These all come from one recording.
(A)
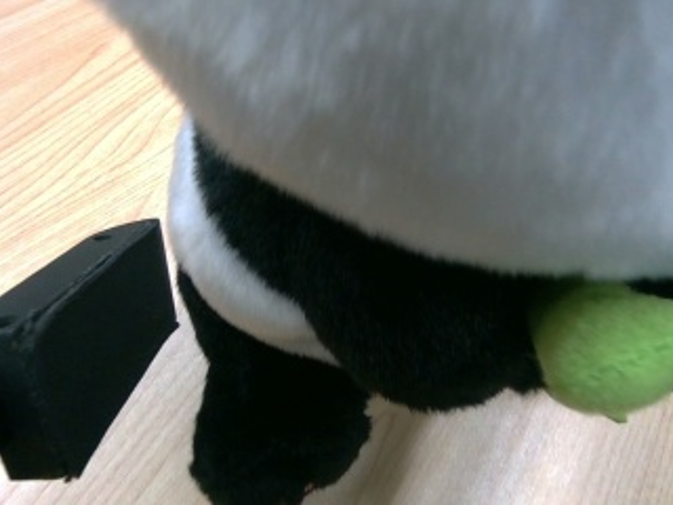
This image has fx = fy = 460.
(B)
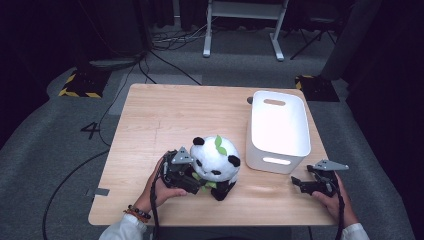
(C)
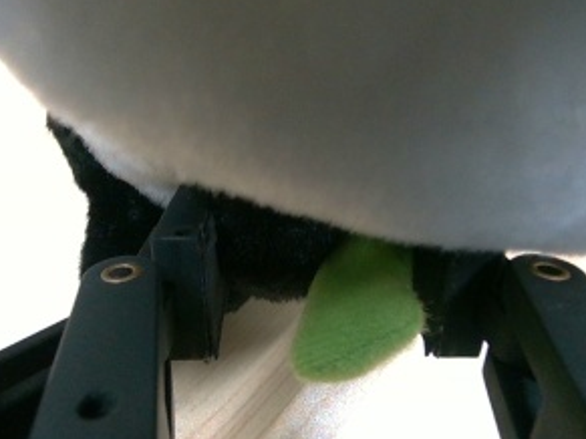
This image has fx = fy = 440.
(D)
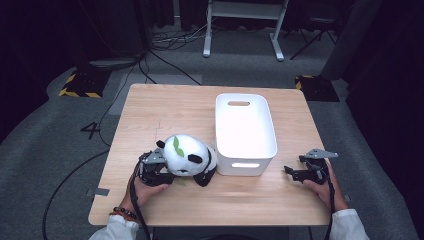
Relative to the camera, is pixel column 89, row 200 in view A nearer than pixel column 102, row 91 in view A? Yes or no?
yes
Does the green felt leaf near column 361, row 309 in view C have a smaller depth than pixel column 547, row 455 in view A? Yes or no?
yes
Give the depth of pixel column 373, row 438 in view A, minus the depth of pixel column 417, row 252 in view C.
6.6 cm
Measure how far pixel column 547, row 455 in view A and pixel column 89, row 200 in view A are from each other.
approx. 20.4 cm
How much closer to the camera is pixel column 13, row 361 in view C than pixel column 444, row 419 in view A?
9.2 cm
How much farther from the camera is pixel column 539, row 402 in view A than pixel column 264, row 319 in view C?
3.1 cm
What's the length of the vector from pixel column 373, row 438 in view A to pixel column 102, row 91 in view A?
approx. 20.7 cm
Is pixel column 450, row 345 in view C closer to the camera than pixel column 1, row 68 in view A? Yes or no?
yes
